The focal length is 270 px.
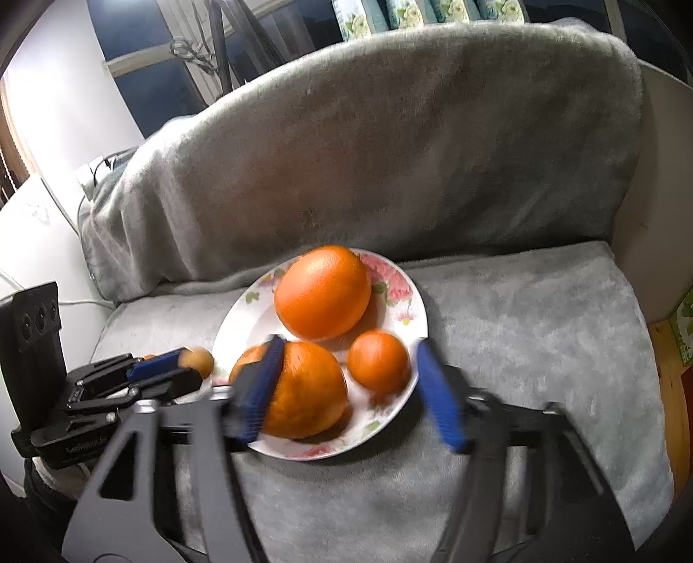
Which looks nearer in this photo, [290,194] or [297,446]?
[297,446]

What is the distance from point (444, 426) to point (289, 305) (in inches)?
5.24

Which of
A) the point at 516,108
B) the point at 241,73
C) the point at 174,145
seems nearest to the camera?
the point at 516,108

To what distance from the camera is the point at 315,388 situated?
12.6 centimetres

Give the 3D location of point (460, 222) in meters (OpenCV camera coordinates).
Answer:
(0.091, -0.041, 0.202)

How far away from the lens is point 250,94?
0.503ft

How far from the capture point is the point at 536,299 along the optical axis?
0.166m

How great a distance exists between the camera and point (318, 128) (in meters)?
0.166

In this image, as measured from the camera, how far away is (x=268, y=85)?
14.8cm

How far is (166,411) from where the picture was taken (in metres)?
0.063

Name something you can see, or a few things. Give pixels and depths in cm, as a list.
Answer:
- floral white plate (242,320): 23.2 cm
- small mandarin (379,362): 13.9 cm

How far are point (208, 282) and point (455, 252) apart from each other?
31.2cm

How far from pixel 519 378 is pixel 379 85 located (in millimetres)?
208

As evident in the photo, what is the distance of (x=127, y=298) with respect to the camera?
1.309ft

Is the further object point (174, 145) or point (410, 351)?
point (174, 145)

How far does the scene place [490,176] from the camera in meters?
0.166

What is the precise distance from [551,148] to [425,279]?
15.2 cm

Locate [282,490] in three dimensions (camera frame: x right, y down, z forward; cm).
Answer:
(-4.6, 14.9, 13.4)
